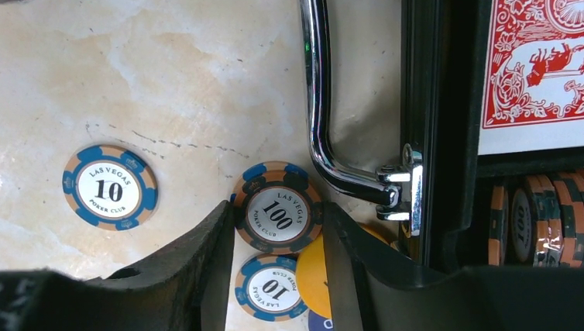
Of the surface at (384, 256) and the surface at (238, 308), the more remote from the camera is the surface at (238, 308).
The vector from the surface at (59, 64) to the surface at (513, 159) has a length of 6.9 inches.
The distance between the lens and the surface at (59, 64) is 5.1 inches.
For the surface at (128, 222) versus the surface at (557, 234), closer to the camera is the surface at (557, 234).
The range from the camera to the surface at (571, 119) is 4.3 inches.
